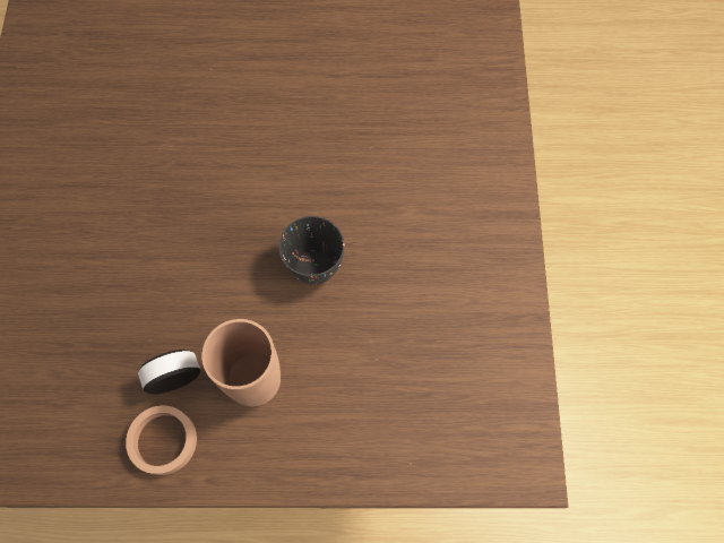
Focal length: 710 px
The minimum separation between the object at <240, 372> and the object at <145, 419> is 66 mm.
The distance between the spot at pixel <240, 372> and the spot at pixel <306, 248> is 225 mm.
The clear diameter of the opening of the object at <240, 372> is 87 mm.
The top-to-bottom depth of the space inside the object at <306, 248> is 88 mm.
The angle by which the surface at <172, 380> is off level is 89 degrees.
